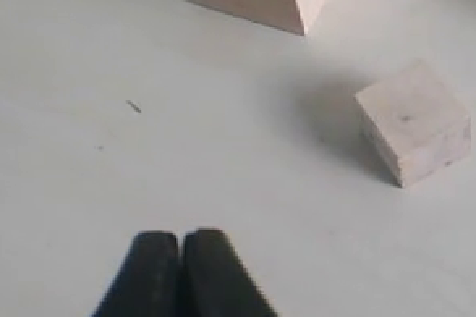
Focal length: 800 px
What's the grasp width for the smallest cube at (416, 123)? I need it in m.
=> 0.046 meters
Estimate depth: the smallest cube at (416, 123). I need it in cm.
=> 38.1 centimeters
